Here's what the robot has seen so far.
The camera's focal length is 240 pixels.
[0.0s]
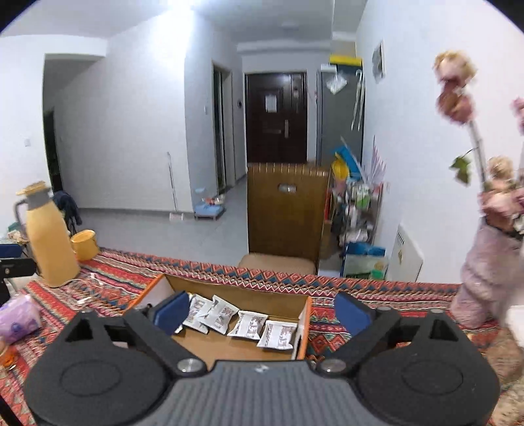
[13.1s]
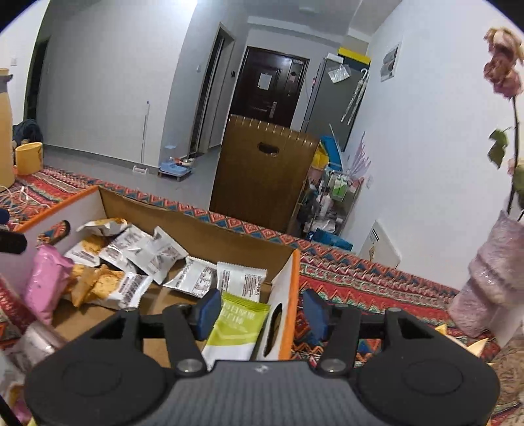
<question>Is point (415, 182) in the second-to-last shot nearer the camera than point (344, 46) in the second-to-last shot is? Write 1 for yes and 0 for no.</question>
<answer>1</answer>
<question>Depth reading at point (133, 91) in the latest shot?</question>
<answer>Roughly 2.12 metres from the viewpoint.</answer>
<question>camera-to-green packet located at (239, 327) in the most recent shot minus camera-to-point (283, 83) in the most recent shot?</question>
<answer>Roughly -3.55 metres.</answer>
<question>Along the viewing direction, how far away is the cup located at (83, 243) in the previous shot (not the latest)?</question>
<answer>Estimated at 0.66 metres.</answer>
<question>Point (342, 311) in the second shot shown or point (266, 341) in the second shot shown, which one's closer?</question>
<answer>Pretty sure it's point (342, 311) in the second shot shown.</answer>
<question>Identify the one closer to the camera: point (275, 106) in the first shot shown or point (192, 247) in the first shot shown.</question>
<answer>Point (192, 247) in the first shot shown is the nearer one.</answer>
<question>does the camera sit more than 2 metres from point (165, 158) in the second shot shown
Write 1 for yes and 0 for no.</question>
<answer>1</answer>
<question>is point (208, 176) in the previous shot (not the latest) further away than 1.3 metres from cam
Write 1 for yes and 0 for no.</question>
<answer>1</answer>
